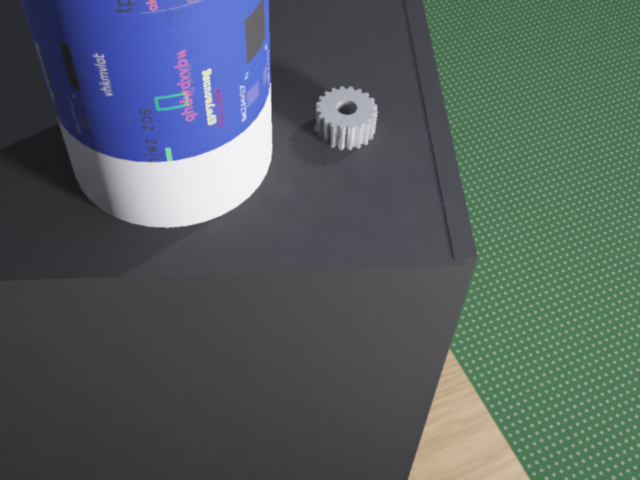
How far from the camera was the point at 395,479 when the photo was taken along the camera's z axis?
52.5cm

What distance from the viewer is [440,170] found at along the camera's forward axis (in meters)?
0.36

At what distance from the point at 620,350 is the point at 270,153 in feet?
5.78

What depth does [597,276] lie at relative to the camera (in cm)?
206.5

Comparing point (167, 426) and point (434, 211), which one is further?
point (167, 426)

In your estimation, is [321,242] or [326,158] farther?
[326,158]

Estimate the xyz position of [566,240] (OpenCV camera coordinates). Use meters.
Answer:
(0.638, 0.001, 2.130)

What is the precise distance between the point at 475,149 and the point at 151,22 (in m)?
2.12

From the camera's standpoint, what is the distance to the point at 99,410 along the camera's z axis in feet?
1.38

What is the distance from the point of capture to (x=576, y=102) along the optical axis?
8.010 ft

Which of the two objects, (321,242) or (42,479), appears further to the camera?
(42,479)

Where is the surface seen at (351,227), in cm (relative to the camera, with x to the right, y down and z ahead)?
(1.3, -0.5, 34.5)

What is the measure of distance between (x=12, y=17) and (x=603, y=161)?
211.0 cm

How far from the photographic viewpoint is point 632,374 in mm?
1902

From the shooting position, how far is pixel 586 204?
2205 mm

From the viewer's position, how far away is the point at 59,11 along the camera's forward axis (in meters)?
0.26

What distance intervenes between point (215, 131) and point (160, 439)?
21.5 centimetres
